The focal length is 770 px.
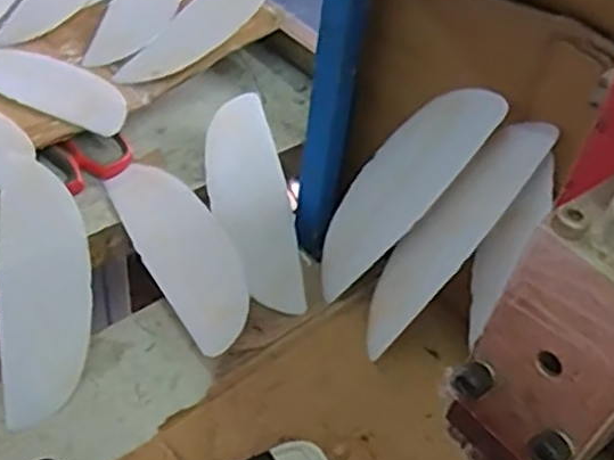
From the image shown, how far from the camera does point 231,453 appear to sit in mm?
526

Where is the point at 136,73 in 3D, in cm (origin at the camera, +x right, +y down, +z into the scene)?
(-16.1, -14.7, 72.7)

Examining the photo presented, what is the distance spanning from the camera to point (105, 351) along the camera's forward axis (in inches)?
23.10

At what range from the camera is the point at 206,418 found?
545mm

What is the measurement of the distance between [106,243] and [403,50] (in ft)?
0.889

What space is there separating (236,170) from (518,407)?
19.81 inches

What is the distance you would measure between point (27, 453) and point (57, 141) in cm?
27.0

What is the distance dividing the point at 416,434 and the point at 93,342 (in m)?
0.256

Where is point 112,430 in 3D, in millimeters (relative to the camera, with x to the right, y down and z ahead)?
(-140, 144, 534)

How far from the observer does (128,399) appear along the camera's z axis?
21.94 inches

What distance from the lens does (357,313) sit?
0.628 metres

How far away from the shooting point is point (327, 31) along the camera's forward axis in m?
0.564

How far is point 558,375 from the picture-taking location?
6.78 inches

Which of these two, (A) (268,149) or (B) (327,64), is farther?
(A) (268,149)

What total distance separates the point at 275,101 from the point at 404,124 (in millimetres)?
204

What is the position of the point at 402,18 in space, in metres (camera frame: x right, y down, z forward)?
(0.064, -0.144, 0.549)

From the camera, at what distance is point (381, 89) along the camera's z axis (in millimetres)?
588

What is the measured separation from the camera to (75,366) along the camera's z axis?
0.559 meters

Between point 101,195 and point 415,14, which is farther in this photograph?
point 101,195

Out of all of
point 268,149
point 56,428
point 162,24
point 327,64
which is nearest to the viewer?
point 56,428

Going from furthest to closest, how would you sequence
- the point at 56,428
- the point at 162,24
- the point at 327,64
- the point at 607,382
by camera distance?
the point at 162,24, the point at 327,64, the point at 56,428, the point at 607,382

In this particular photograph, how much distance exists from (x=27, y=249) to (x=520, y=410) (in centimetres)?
46.5

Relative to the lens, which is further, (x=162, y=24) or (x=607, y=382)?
(x=162, y=24)
